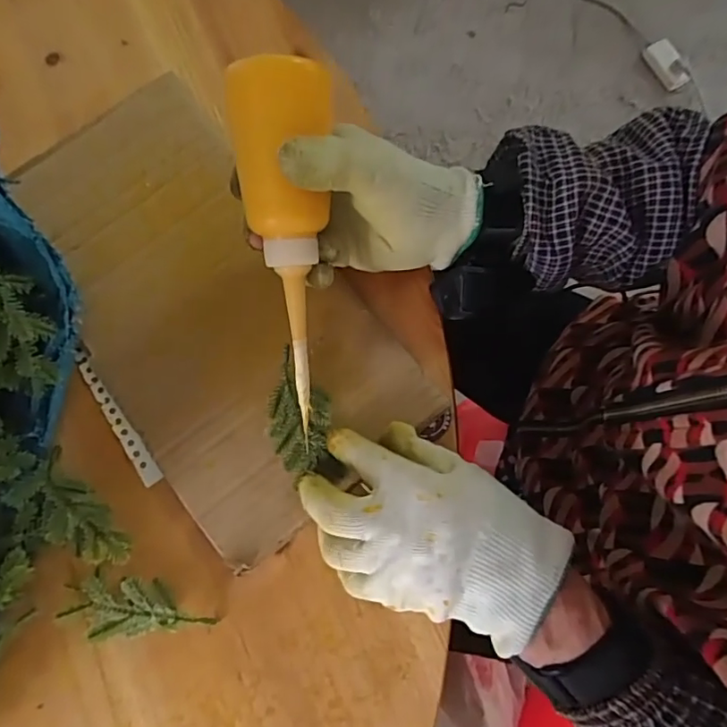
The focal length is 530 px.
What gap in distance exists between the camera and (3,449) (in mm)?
325

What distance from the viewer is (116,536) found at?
1.084 ft

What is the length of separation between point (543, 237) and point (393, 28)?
122.9 cm

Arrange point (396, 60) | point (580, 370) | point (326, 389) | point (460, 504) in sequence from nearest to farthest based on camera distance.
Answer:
point (460, 504), point (326, 389), point (580, 370), point (396, 60)

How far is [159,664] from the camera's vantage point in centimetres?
31.8

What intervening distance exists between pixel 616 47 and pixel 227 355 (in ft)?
4.354

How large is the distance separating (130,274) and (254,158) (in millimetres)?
157

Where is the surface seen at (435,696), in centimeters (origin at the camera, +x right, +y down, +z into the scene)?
(4.2, 19.2, 30.7)

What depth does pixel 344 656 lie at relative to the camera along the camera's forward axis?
31.3 cm

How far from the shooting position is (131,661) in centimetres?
32.0

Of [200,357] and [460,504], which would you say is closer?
[460,504]

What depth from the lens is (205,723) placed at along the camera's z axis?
1.020 feet

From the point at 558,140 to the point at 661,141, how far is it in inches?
2.71

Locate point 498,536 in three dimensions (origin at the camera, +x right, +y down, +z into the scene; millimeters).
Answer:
(68, 86, 266)

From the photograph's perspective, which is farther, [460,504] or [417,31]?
[417,31]

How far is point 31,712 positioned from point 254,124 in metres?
0.357

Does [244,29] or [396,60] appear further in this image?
[396,60]

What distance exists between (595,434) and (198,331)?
309 mm

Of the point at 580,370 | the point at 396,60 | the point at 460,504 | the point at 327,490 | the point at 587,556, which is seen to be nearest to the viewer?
the point at 460,504

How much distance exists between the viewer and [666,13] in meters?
1.318

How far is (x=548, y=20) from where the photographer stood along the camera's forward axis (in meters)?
1.269

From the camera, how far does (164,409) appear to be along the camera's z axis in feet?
1.147

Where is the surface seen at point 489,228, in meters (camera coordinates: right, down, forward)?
(0.078, -0.084, 0.331)
